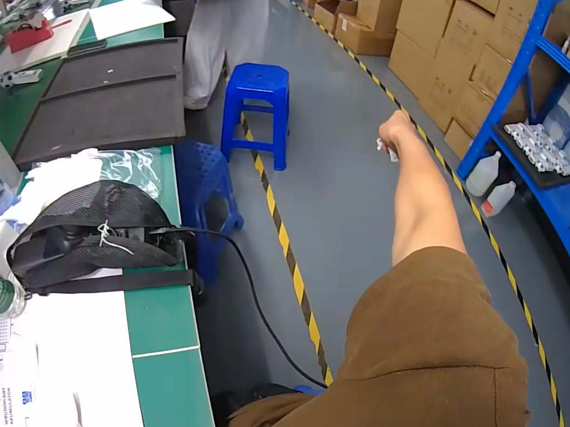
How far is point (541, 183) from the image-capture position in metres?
1.33

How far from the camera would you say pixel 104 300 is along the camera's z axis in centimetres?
42.5

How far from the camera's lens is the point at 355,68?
2.70m

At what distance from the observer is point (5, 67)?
2.825ft

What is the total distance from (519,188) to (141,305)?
7.248 ft

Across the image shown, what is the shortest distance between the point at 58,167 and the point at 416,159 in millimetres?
644

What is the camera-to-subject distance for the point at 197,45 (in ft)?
5.44

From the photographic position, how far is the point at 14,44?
35.60 inches

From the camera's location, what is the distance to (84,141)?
60.4 cm

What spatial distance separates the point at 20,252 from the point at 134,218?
21.6cm

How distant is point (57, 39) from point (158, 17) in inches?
17.63

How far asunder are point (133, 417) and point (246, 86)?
1.36 meters

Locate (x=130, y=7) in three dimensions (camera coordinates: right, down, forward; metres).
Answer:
(-0.678, -0.992, 1.207)

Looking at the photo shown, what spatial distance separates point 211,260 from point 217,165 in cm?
36.2

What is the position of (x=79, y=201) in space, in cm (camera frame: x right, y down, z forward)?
(-30.0, -2.2, 42.1)

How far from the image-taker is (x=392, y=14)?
2400 millimetres

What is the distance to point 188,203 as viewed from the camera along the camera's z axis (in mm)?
994

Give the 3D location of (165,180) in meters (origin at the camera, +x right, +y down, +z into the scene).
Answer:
(-0.217, -0.063, 0.577)
